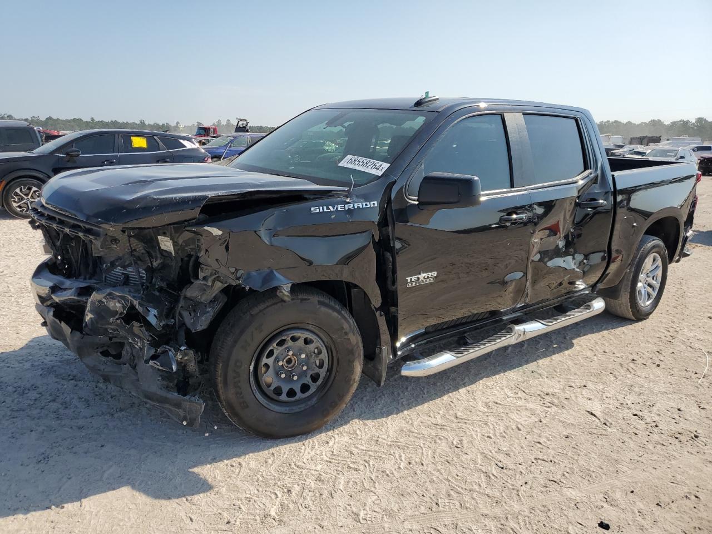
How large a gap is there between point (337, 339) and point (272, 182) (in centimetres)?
98

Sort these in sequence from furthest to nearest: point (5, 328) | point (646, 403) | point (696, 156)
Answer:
point (696, 156) → point (5, 328) → point (646, 403)

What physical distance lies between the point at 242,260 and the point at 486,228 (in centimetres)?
173

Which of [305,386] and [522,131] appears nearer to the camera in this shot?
[305,386]

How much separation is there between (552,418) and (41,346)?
3829 millimetres

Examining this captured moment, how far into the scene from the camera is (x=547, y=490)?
116 inches

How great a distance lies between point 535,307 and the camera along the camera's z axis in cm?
441

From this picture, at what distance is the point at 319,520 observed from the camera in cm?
264

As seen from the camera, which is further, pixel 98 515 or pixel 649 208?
pixel 649 208

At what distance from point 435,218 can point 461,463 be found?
57.1 inches

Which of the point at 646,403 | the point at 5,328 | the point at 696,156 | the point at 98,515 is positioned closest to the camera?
the point at 98,515

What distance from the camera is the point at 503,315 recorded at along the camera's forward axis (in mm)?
4160

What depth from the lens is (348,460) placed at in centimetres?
313

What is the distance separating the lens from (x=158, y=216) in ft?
8.81

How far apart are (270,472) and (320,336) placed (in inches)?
30.8

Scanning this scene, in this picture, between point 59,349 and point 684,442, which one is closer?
point 684,442

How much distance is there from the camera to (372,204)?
3.23 m

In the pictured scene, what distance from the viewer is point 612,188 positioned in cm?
471

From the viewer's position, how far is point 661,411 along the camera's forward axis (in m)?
3.83

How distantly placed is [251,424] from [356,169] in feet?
5.47

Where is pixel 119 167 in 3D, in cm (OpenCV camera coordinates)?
(-163, -68, 381)

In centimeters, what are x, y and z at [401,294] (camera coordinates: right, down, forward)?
(28, 17, 341)

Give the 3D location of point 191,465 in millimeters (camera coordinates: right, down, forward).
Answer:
(-898, 1079, 3012)
